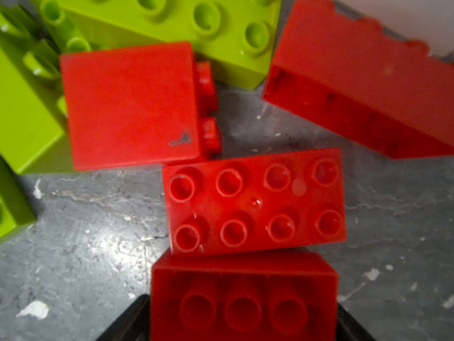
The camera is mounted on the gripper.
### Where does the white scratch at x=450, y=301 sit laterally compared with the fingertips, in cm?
Approximately 9.7cm right.

